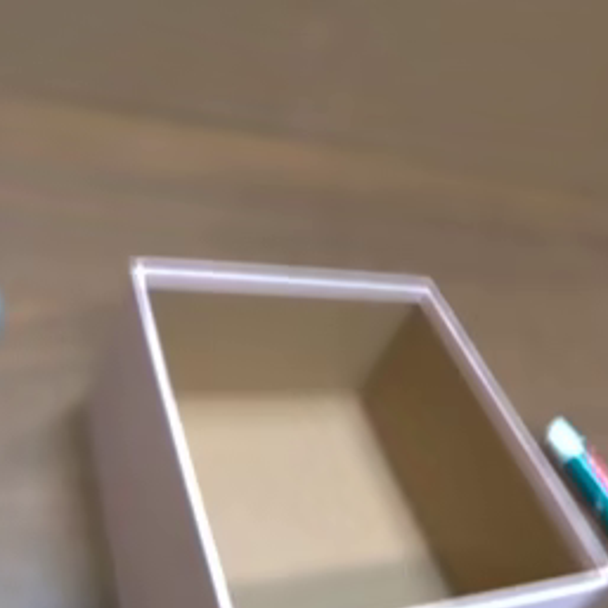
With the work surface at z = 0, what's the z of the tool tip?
27.4 cm
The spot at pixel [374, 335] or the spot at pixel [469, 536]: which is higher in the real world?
the spot at pixel [374, 335]
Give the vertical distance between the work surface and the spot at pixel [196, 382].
1.9 cm
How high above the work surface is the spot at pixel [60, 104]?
0.0 cm
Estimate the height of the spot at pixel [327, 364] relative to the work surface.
3.8 cm
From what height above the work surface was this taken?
35.0 cm
